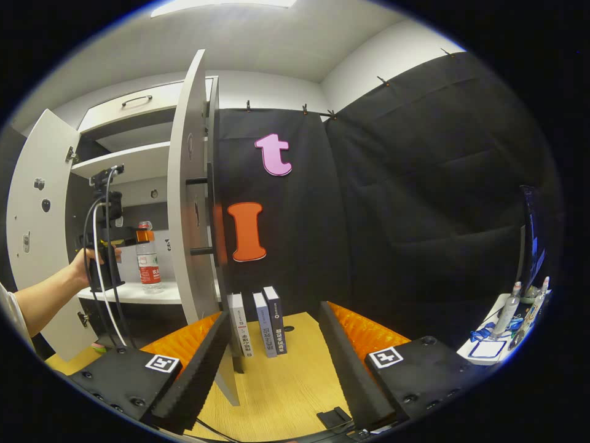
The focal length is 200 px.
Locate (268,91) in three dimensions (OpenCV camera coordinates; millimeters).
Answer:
(-185, -1333, 1398)

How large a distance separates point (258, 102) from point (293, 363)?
74.90 inches

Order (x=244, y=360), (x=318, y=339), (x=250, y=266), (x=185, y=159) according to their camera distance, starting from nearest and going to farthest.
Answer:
(x=185, y=159), (x=244, y=360), (x=318, y=339), (x=250, y=266)

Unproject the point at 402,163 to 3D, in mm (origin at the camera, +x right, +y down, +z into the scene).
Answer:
(517, -308, 792)

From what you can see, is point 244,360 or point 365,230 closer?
point 244,360

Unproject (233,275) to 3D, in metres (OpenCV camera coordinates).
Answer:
(-0.279, 0.281, 0.836)

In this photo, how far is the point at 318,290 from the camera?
974mm

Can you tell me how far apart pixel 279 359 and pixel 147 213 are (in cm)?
82.7

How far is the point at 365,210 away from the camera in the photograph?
1006mm

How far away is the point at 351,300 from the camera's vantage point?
1.046 metres

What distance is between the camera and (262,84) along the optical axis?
138.4cm

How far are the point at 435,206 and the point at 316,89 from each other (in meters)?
1.757

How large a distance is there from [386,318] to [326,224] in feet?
2.254

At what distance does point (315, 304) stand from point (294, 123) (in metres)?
1.149

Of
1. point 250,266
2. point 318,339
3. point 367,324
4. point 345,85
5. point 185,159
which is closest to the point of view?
point 367,324

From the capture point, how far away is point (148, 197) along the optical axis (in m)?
0.633

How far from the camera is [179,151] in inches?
7.32

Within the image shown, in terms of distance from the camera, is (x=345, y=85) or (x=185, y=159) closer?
(x=185, y=159)

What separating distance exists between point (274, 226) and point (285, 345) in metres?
0.595

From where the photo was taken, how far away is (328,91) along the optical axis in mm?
1596

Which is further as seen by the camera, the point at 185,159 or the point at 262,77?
the point at 262,77

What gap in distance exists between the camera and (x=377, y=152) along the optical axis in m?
0.899

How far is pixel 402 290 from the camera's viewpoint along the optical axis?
2.717ft
